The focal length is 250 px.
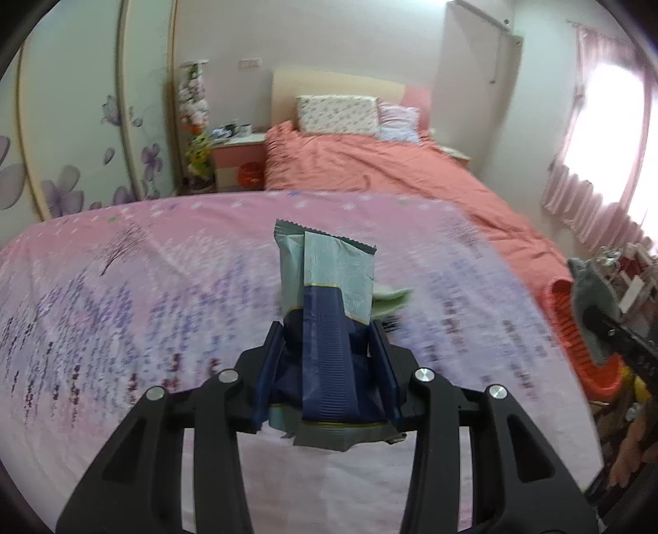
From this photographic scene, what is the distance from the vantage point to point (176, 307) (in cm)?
22.8

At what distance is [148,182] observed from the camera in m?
1.299

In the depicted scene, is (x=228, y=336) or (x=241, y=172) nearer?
(x=228, y=336)

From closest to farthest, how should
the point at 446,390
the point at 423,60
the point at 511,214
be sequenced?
the point at 446,390 < the point at 511,214 < the point at 423,60

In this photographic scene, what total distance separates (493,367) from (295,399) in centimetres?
23.2

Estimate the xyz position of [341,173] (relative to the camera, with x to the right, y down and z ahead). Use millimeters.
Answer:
(70, -470, 1191)

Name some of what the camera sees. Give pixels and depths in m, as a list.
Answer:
- pink lavender-print tablecloth (123, 288): 0.233 m

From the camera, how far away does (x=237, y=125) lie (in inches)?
69.31

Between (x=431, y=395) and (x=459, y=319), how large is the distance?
225mm

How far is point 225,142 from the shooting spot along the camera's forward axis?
1.603 metres

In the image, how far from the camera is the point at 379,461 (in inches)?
5.65

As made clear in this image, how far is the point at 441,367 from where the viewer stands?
207 mm

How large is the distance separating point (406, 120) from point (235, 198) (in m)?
2.059

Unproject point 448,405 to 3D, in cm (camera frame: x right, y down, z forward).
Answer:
(3.4, 3.8, 5.8)

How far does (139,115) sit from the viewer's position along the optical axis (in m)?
1.009

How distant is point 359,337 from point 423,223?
1.144 ft

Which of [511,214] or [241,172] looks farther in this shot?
[241,172]

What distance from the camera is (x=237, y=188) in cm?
179.9
